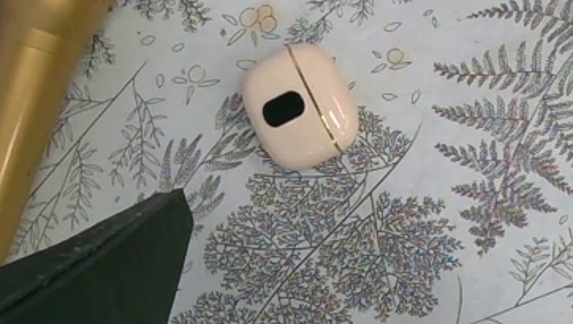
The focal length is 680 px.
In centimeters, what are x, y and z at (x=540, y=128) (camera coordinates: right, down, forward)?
(11.7, -1.5, 29.9)

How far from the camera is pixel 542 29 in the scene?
30.1 centimetres

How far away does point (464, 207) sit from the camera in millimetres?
304

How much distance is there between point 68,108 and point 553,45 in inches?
9.10

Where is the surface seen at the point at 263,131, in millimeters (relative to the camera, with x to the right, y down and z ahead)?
(-9, -13, 302)

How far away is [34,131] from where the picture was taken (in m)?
0.317

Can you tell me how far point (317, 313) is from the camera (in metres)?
0.315

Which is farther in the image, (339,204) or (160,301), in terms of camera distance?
(339,204)

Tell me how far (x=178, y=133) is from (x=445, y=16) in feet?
0.451

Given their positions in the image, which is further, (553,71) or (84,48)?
(84,48)

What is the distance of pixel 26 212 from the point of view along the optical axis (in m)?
0.343

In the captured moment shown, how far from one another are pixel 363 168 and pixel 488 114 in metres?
0.063

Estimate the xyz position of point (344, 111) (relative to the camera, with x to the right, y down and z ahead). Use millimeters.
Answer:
(26, -22, 296)

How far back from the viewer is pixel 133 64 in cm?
33.8

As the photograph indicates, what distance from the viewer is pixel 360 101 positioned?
316 mm

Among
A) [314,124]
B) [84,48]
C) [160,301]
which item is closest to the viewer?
[160,301]

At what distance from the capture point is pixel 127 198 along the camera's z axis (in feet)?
1.098

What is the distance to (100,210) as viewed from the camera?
0.337m

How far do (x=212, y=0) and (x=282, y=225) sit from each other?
4.42 inches

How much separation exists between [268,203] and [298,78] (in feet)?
0.203

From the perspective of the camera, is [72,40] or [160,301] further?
[72,40]

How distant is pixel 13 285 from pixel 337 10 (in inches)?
9.69

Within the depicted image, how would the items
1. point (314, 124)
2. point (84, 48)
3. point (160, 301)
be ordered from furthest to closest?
point (84, 48) → point (314, 124) → point (160, 301)
